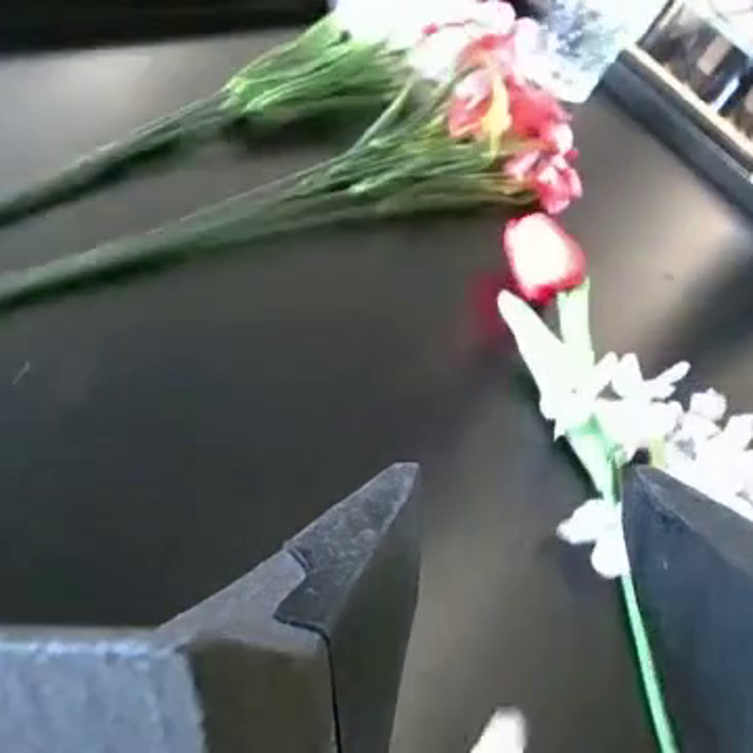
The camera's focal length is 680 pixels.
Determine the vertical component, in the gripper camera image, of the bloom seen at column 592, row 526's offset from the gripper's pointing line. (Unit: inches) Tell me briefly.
3.6 in down in the wrist view.
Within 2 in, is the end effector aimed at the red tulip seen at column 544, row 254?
yep
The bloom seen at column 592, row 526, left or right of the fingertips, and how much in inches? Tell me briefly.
Something like 1.5 in right.
